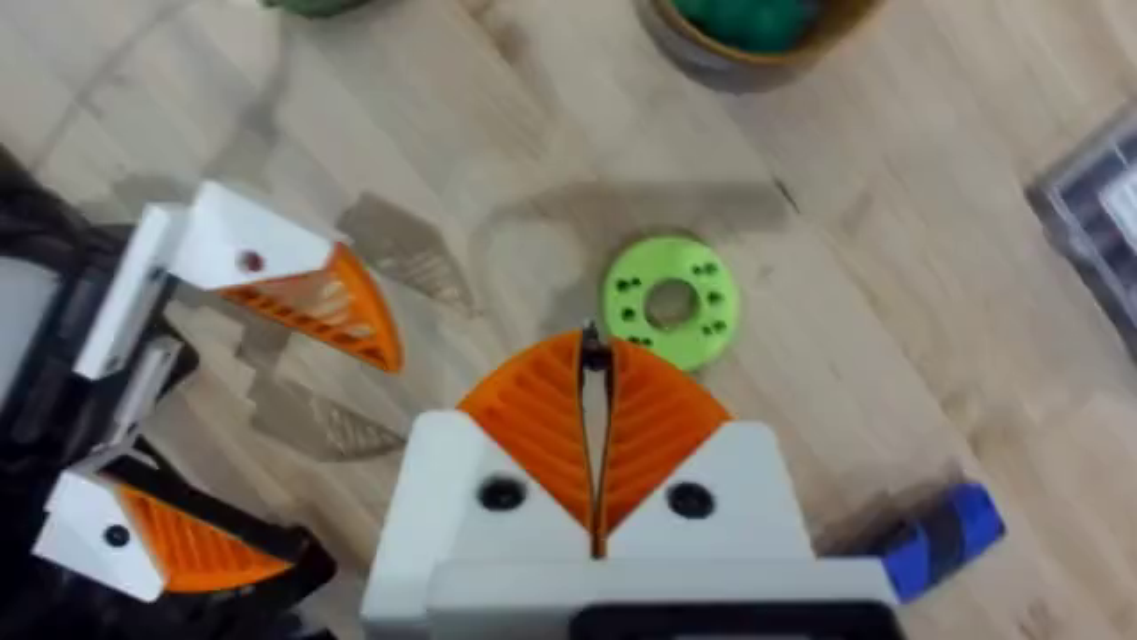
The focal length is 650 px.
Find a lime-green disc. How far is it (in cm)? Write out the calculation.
Location: (668, 258)
Edge pixels: (612, 266), (734, 328)
Apparent size = √((734 - 612)² + (328 - 266)²) = 137 px
True size ≈ 8.9 cm
Distance = focal length × true size / apparent size = 650 × 8.9 / 137 = 42.2 cm
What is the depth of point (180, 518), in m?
0.277
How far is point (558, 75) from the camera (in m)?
0.409
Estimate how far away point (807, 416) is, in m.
0.457
